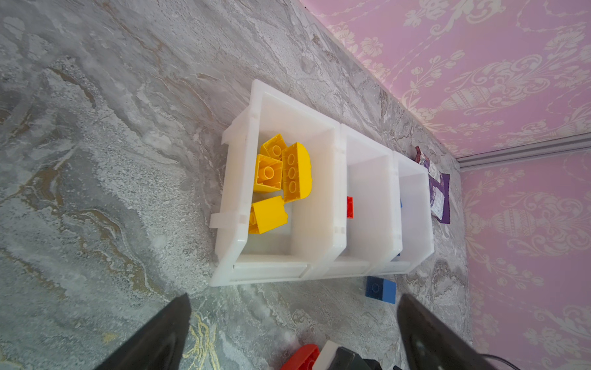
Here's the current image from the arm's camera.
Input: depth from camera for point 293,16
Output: 36.8cm from the camera.
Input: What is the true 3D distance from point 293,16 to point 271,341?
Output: roughly 45.0cm
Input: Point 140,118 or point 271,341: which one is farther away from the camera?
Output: Looks like point 271,341.
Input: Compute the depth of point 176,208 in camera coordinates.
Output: 22.4cm.
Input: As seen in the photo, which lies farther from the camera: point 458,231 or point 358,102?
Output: That would be point 458,231.
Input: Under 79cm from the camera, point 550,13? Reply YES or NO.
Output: YES
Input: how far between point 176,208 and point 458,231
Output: About 77.9cm, straight-line.
